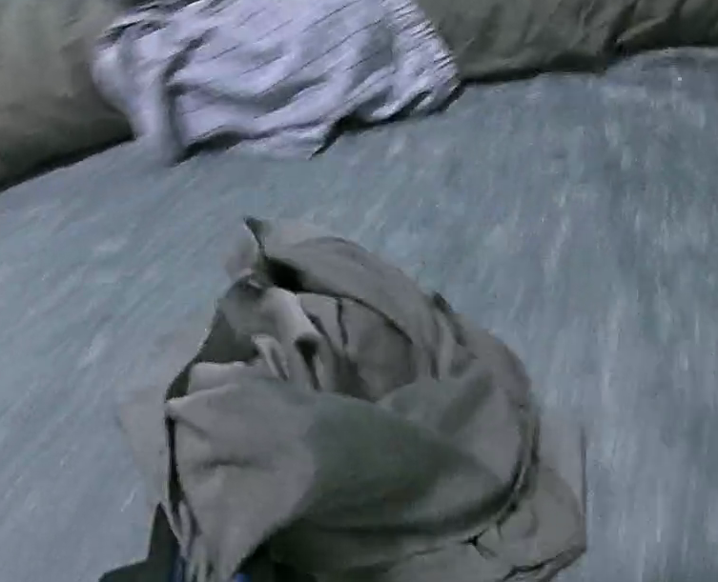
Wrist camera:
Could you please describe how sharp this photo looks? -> The photo looks soft and blurry, with streaks across the blue-grey surface that suggest motion.
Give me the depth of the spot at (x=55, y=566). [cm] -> 19.8 centimeters
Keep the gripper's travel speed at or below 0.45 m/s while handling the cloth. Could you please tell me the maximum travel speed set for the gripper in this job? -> The maximum travel speed is 0.45 m/s.
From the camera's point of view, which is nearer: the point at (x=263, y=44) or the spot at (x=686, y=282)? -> the spot at (x=686, y=282)
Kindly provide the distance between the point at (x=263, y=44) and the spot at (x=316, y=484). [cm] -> 31.0 centimeters
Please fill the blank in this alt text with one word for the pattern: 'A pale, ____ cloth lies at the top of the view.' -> Striped
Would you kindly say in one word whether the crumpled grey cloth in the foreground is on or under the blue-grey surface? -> On
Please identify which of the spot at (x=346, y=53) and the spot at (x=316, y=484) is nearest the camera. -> the spot at (x=316, y=484)
